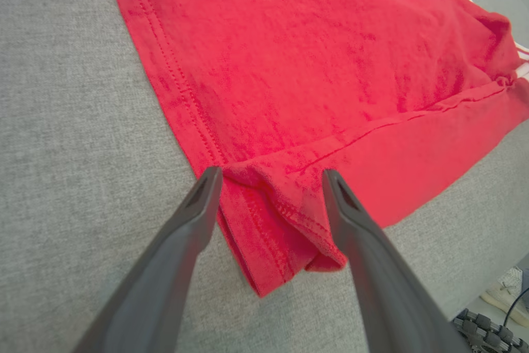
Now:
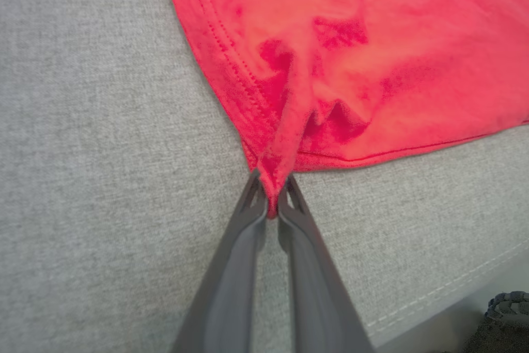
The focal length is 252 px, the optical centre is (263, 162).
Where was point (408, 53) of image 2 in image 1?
hidden
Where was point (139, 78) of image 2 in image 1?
[53, 273]
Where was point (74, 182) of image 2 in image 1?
out of view
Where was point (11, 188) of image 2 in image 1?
out of view
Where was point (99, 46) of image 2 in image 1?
[3, 238]
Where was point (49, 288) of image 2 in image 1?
out of view
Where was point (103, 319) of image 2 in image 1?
out of view
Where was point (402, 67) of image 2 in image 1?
hidden
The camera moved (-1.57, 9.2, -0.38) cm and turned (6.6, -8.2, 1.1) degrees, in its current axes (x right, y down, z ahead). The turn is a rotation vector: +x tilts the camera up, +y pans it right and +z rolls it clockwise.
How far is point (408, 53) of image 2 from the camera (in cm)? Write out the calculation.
In image 1: hidden, so can't triangulate
Depth by eye: about 14.1 cm
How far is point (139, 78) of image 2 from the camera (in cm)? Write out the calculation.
In image 1: (53, 273)
Lens distortion: too large to triangulate
Depth by eye: about 10.4 cm
